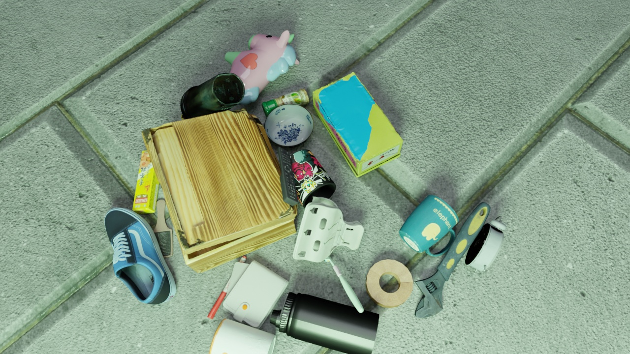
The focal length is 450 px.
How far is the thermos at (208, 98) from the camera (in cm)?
100.8
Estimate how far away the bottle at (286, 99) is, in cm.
109.0
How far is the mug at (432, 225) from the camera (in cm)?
94.0
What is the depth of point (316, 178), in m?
0.934
